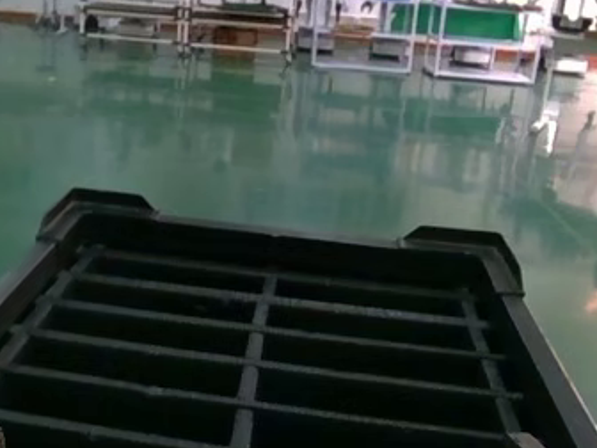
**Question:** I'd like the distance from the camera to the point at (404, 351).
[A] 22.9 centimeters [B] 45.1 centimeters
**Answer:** [B]

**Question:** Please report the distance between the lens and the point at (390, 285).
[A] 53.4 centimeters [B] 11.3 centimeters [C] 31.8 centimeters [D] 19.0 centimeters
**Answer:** [A]

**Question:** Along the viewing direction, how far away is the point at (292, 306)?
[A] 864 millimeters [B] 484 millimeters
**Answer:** [B]

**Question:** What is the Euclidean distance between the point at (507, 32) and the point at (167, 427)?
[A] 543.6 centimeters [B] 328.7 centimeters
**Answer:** [A]

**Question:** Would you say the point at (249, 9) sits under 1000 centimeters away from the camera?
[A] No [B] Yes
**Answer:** [B]

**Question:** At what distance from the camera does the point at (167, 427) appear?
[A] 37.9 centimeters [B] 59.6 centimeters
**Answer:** [A]

